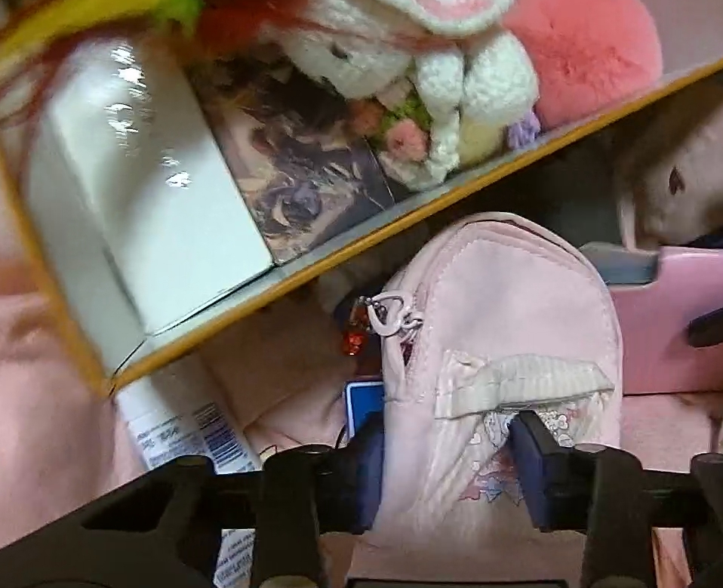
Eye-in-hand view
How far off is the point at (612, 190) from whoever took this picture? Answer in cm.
About 22.6 cm
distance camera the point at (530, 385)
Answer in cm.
About 14.6 cm
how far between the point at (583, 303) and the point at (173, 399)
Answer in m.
About 0.158 m
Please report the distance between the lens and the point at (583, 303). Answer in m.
About 0.166 m
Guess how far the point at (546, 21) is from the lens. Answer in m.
About 0.209 m
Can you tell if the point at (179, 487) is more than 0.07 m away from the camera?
Yep
